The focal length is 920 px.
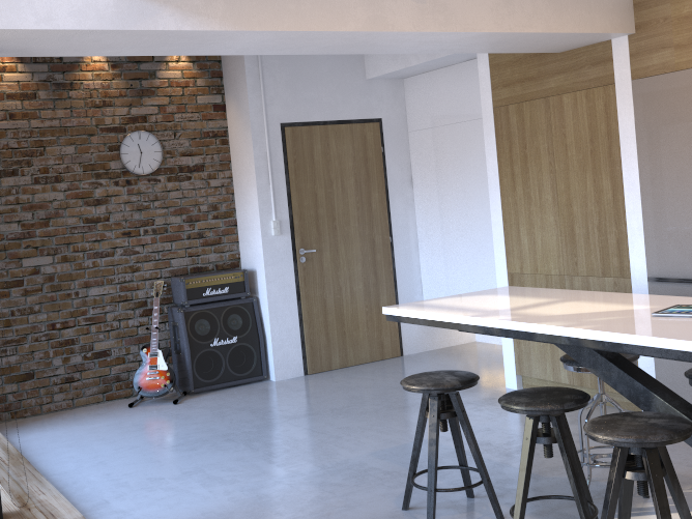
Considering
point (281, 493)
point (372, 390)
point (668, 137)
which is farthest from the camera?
point (372, 390)

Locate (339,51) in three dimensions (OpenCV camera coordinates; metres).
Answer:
(-0.04, -1.11, 4.87)

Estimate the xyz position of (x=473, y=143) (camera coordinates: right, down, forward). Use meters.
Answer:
(1.04, -0.95, 7.48)

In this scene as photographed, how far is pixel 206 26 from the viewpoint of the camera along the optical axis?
3937mm

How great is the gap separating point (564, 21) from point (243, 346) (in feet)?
12.6

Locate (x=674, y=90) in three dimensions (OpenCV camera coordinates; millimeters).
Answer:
(1814, -933, 5086)

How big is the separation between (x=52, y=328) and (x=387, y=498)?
12.1 feet

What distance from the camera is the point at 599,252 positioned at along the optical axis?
5.72 metres

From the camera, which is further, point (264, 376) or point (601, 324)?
point (264, 376)

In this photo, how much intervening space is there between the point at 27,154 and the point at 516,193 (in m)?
3.72

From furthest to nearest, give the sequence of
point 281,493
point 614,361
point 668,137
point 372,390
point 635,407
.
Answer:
point 372,390 > point 635,407 > point 668,137 > point 281,493 > point 614,361

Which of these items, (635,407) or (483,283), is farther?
(483,283)

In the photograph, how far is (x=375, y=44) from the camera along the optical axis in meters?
4.75

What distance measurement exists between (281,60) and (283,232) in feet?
4.71

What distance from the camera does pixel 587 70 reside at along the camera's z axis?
18.4ft

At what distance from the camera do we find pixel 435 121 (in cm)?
789

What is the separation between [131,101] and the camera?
7428mm

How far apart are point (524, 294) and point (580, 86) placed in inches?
68.4

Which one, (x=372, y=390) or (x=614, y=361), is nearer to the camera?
(x=614, y=361)

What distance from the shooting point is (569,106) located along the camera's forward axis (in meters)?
5.78

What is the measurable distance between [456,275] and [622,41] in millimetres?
2974

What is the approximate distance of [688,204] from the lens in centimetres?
511

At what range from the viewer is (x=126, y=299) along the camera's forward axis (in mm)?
7439
